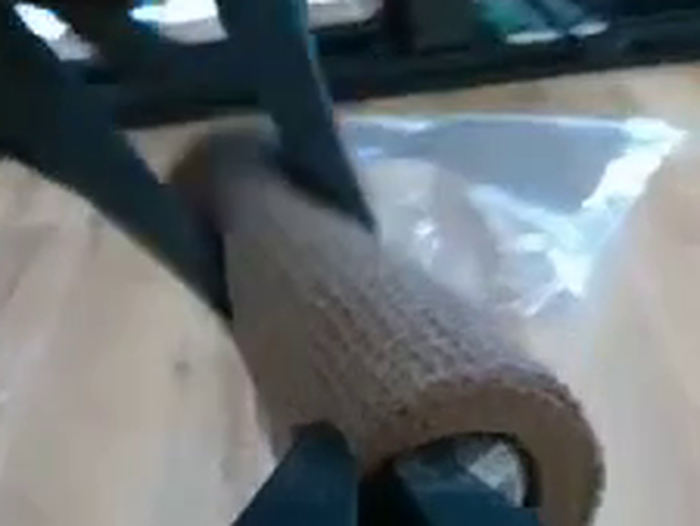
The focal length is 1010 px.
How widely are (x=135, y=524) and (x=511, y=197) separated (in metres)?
0.211

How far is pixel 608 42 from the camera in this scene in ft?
1.724

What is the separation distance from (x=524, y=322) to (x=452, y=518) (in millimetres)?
275

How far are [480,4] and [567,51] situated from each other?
0.180 ft

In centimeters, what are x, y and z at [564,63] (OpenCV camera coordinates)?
(10.8, -10.1, 52.7)

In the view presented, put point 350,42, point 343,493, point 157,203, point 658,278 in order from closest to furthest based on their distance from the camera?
point 343,493 < point 157,203 < point 658,278 < point 350,42

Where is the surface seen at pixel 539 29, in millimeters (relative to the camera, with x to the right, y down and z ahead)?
(96, -120, 531)

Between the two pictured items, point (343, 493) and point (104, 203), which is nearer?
point (343, 493)

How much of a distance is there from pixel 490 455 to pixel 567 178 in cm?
34.1

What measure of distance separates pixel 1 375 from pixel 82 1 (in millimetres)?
204

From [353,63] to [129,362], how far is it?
237 millimetres

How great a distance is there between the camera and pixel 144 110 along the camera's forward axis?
53.3cm

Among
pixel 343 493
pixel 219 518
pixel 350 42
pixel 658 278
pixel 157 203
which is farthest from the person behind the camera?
pixel 350 42

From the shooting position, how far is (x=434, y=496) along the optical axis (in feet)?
0.285

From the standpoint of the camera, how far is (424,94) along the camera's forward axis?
52.6cm

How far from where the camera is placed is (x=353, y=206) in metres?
0.149

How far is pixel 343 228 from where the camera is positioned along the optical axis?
140 mm

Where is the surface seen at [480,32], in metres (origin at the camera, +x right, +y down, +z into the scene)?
(0.067, -0.120, 0.537)

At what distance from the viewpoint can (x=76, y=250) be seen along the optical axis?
43.2cm

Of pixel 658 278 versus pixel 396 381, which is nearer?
pixel 396 381

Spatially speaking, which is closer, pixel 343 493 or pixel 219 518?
pixel 343 493

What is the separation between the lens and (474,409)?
0.101 meters

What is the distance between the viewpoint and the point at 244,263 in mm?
137
